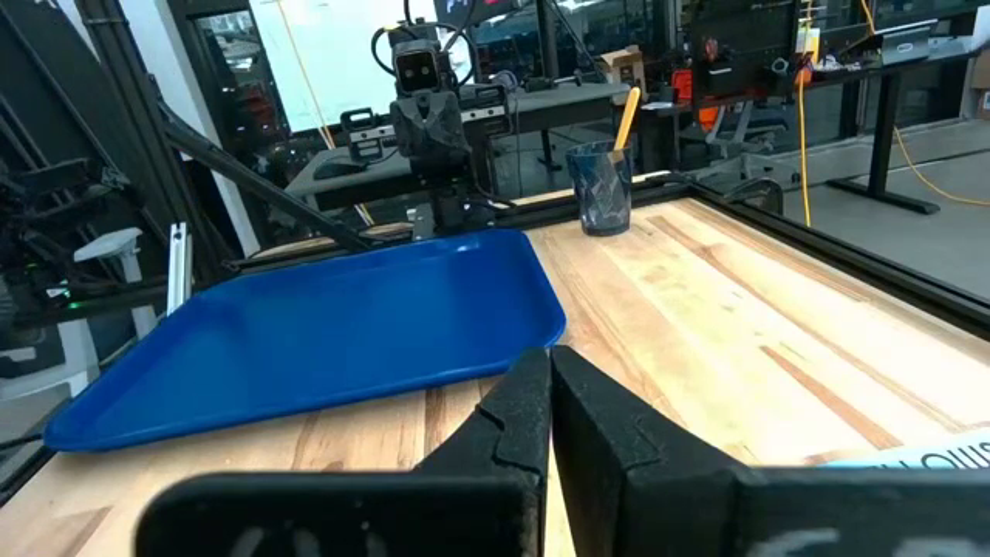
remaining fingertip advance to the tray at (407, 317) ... 39.8 cm.
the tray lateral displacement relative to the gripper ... 11.8 cm to the left.
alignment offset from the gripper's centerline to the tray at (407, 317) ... 11.8 cm to the left; 17.4 cm down.
